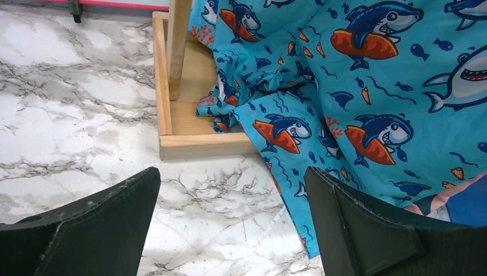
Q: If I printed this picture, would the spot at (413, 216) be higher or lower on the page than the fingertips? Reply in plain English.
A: The spot at (413, 216) is lower in the picture.
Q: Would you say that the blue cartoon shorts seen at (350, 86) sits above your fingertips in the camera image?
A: Yes.
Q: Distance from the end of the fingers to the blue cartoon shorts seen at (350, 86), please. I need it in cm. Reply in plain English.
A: I'd put it at 21.5 centimetres.
